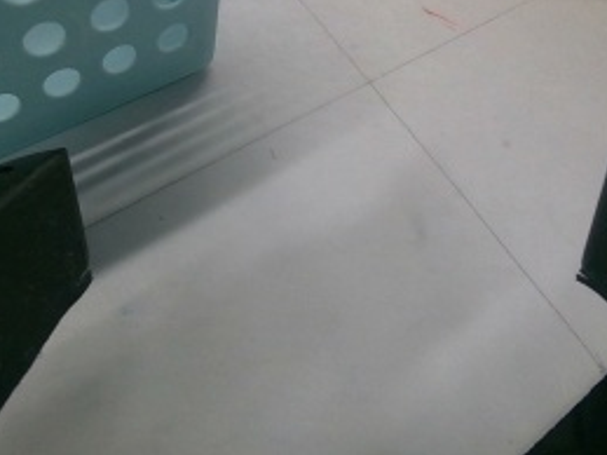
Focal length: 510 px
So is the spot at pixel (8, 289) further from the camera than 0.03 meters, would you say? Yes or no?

yes

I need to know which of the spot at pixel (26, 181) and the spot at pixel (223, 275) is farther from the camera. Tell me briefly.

It's the spot at pixel (223, 275).

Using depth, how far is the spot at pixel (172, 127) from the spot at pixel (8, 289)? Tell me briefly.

I get 0.086 meters.

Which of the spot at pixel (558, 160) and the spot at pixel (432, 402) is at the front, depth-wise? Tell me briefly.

the spot at pixel (432, 402)

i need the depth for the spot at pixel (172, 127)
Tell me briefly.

Its depth is about 0.145 meters.

